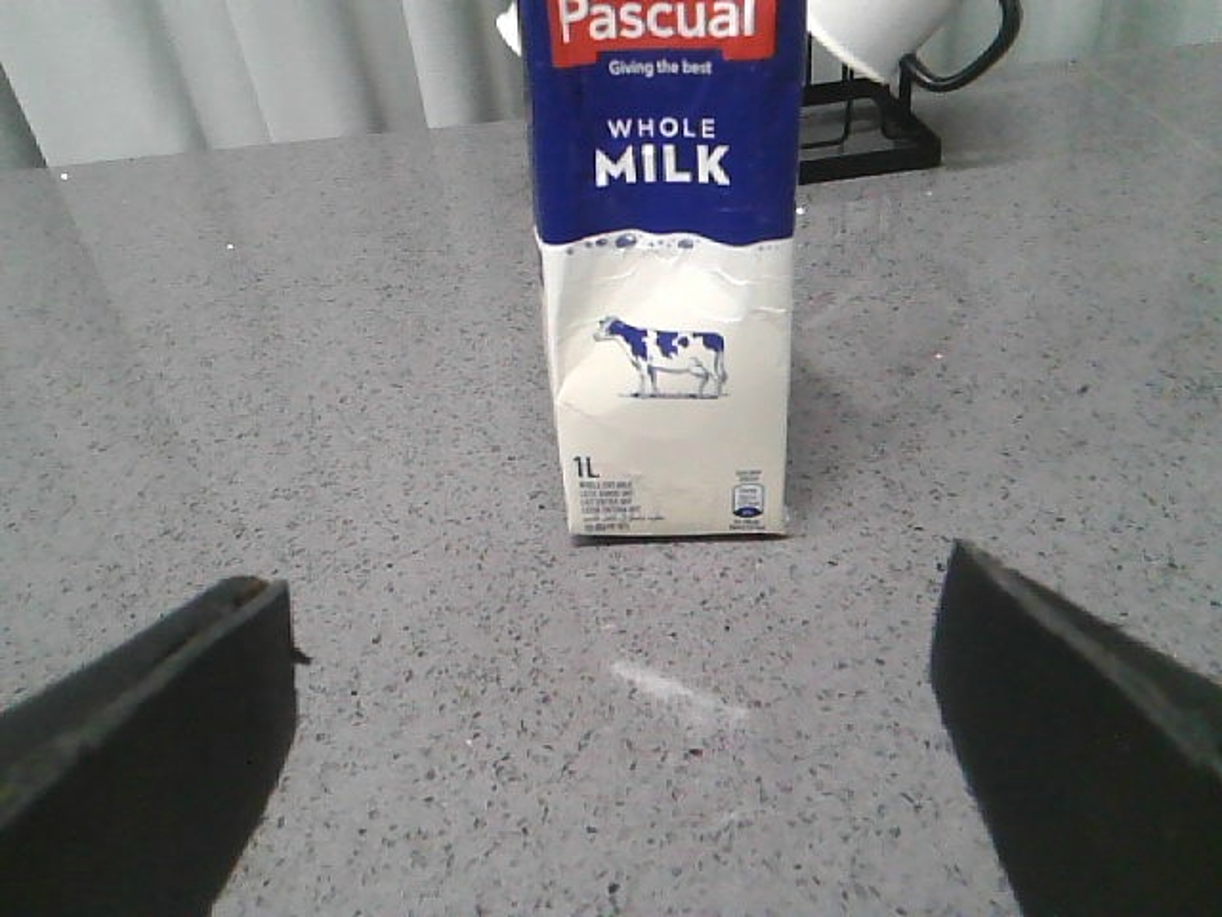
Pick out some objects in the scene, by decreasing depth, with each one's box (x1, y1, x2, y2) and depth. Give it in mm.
black dish rack: [798, 67, 941, 183]; 598 mm
milk carton: [519, 0, 806, 537]; 241 mm

